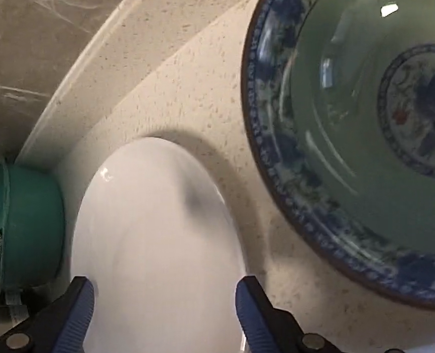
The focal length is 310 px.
Between the spot at pixel (404, 148) and the spot at pixel (211, 288), the more distant from the lens is the spot at pixel (211, 288).
Between the patterned bowl at (410, 98) and the spot at pixel (187, 59), the more distant from the lens is the spot at pixel (187, 59).
Between the spot at pixel (53, 61) and the spot at pixel (244, 240), the more distant from the lens is the spot at pixel (53, 61).
